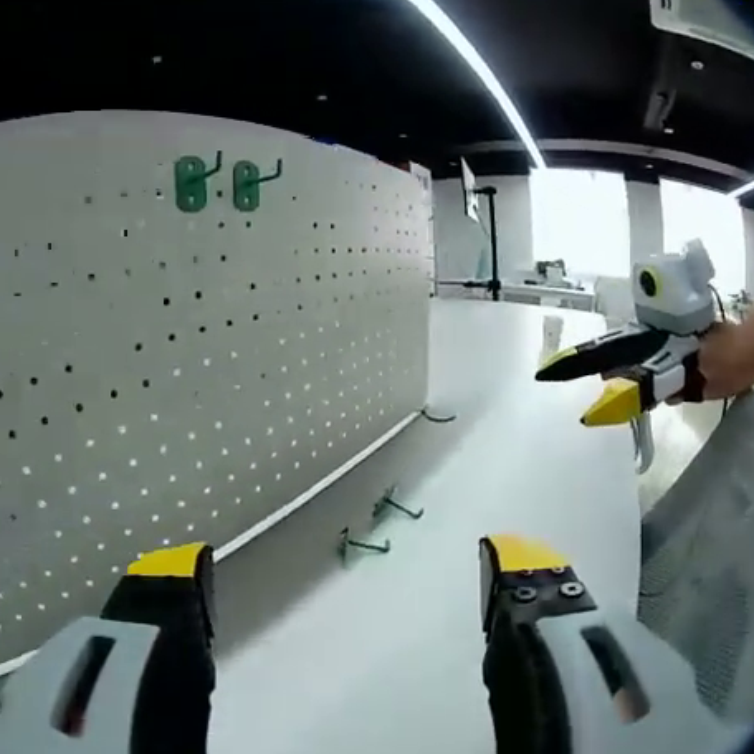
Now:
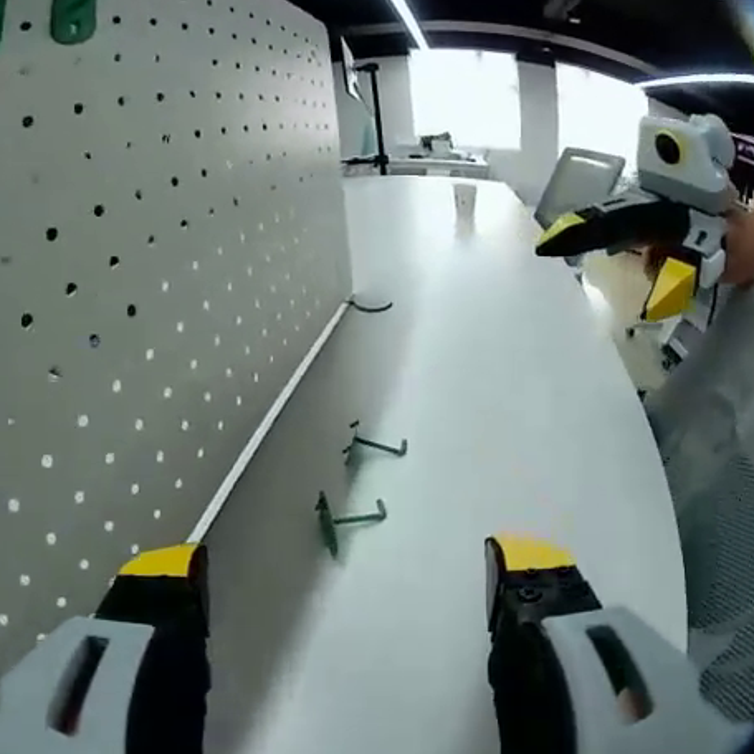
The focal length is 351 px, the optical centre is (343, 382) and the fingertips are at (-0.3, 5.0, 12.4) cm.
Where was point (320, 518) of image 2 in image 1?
[339, 541]
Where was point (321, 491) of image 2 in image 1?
[346, 527]
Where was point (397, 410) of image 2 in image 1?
[428, 489]
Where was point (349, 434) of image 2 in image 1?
[384, 494]
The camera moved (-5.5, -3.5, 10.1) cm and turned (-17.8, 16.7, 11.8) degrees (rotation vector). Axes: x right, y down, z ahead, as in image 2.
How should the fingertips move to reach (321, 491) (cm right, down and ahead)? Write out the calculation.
In image 1: (346, 527)
Lens distortion: small
With the camera's turn undone = (346, 527) rotated by (17.8, -16.7, -11.8) degrees = (263, 420)
Disparity in y = 420 − 491 = -71 px
Pixels from centre = 420 − 382 = 38 px
Depth = (focal length × move down − pixels from centre × move ahead) ÷ disparity = (351 × (-3.5) − 38 × 10.1) ÷ (-71) = (-1228.5 − 383.8) ÷ (-71) = -1612.3 ÷ (-71) = 22.7 cm
Right of the camera ≈ -1.5 cm
Down from the camera ≈ 7.3 cm
From the fingertips = (right, down, depth) − fingertips = (-1.5, 7.3, 22.7) − (-0.3, 5.0, 12.4) = (-1.2, 2.3, 10.3) cm
Would the fingertips close on that exact spot? no
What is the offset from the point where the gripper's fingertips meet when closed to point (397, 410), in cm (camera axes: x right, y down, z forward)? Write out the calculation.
In image 1: (428, 489)
Lens distortion: too large to triangulate
Estimated depth ≈ 29.4 cm
Right of the camera = (x − centre x) × depth ÷ focal length = (397 − 343) × 29.4 ÷ 351 = 4.5 cm
Down from the camera = (y − centre y) × depth ÷ focal length = (410 − 382) × 29.4 ÷ 351 = 2.3 cm
From the fingertips = (right, down, depth) − fingertips = (4.5, 2.3, 29.4) − (-0.3, 5.0, 12.4) = (4.8, -2.7, 17.0) cm
Would the fingertips close on that exact spot? no
